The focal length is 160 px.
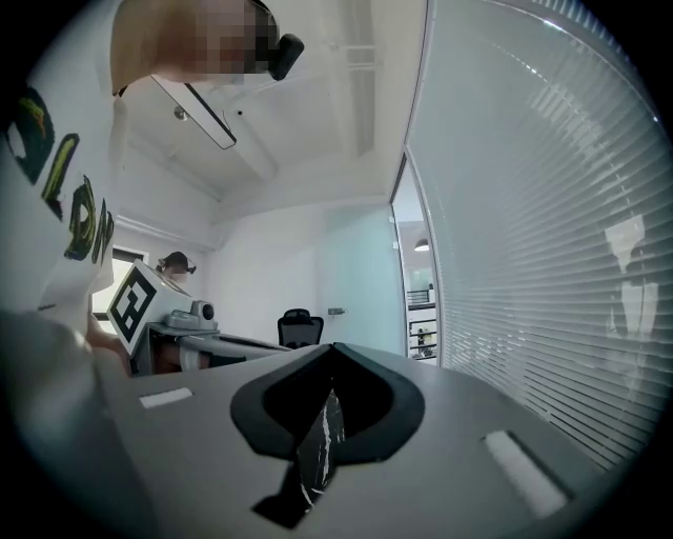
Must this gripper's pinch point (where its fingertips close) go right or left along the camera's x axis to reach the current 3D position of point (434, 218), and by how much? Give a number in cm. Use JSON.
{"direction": "right", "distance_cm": 62.1}

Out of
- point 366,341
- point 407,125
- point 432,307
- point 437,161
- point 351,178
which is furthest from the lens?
point 351,178

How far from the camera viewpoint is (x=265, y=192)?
2.434m

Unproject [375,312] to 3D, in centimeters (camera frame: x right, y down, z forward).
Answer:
(47.4, 54.3, 180.3)

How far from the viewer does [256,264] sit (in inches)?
86.66

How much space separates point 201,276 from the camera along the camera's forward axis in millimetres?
2388

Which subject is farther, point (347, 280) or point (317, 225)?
point (317, 225)

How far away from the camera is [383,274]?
1.860 m

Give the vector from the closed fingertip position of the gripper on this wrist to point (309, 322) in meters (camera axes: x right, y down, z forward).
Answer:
(-0.277, 0.558, 1.539)

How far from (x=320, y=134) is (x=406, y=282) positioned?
2.490 metres

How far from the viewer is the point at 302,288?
2.006 m

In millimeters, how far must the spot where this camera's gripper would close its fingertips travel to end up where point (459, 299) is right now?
855

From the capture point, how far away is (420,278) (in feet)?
9.355

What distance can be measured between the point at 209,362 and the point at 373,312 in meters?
1.858

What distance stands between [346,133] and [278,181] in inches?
53.05

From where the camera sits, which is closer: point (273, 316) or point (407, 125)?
point (407, 125)

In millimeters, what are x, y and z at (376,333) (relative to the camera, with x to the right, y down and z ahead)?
(485, 791, 1757)

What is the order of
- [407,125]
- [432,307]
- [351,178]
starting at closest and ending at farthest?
1. [407,125]
2. [432,307]
3. [351,178]

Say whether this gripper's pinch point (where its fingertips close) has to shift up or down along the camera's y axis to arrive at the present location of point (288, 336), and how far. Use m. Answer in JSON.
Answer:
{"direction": "down", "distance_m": 0.723}

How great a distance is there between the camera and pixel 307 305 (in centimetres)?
195.7

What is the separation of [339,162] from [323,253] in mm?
1538

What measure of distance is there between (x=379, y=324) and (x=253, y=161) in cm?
294.2

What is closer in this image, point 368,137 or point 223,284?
point 368,137

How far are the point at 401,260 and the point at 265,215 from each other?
2104 millimetres

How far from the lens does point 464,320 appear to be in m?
0.619

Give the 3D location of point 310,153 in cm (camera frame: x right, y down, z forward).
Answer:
(-42.5, -191.3, 232.9)

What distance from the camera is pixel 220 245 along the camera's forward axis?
2.415 m
